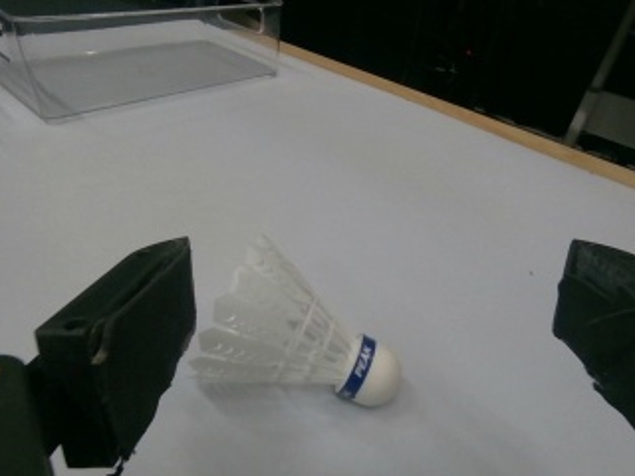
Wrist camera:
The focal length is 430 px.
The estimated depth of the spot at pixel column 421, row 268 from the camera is 0.256 meters.
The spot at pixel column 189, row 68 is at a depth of 0.412 meters.
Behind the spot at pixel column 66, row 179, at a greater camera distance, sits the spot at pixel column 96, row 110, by 0.085 meters.
